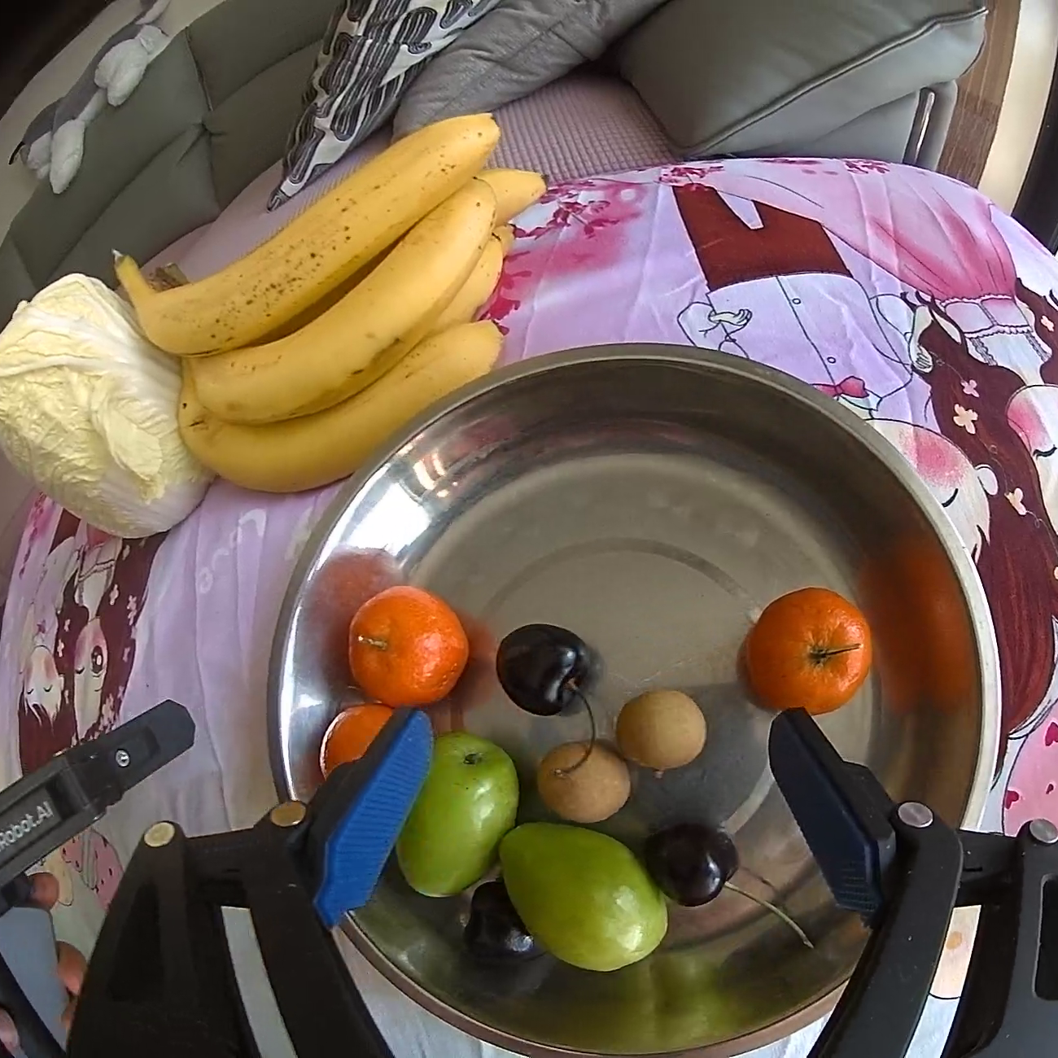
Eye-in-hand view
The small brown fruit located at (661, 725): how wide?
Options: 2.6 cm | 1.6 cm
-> 2.6 cm
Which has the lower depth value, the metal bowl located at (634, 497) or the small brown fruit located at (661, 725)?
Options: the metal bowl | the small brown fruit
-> the small brown fruit
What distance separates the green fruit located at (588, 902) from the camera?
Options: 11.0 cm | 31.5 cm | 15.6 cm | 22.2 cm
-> 11.0 cm
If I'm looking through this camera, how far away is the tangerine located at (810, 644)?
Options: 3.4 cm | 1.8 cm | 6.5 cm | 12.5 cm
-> 12.5 cm
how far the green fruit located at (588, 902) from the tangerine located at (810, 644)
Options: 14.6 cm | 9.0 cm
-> 9.0 cm
